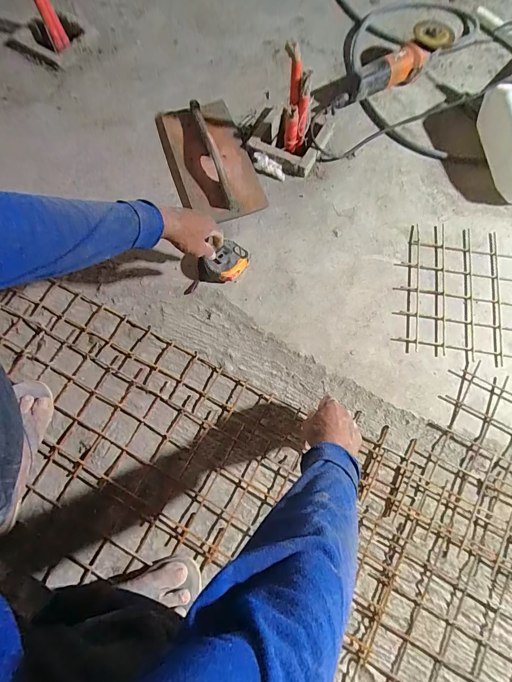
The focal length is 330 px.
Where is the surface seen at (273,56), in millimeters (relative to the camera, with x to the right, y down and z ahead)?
(44, -721, 844)

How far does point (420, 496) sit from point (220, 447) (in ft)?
1.187

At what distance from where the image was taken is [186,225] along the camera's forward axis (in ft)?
1.642

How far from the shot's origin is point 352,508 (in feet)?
1.156

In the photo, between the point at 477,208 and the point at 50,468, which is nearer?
the point at 50,468

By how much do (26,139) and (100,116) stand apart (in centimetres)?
18.7

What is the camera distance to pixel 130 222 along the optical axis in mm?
431

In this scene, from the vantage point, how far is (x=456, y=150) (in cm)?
76.5

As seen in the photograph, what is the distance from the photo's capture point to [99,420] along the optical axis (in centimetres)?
61.5

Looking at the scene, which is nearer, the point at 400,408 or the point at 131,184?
the point at 400,408

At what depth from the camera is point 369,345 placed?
649 mm

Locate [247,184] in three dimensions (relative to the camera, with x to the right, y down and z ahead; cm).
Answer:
(-1.9, -34.6, 73.6)

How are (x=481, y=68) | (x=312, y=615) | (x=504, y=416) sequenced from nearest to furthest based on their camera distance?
1. (x=312, y=615)
2. (x=504, y=416)
3. (x=481, y=68)

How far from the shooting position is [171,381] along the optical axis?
640 mm

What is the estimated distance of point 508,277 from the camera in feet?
2.251

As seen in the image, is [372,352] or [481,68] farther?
[481,68]

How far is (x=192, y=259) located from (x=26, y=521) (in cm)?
56.0

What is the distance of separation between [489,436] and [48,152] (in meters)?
1.133

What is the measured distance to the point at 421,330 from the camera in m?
0.653

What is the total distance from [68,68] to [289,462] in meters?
1.117

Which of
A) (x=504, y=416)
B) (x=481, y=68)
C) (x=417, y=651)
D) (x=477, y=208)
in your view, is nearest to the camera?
(x=417, y=651)

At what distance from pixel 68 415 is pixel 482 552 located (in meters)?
0.761

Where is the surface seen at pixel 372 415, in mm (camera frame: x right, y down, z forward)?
(217, 138, 621)
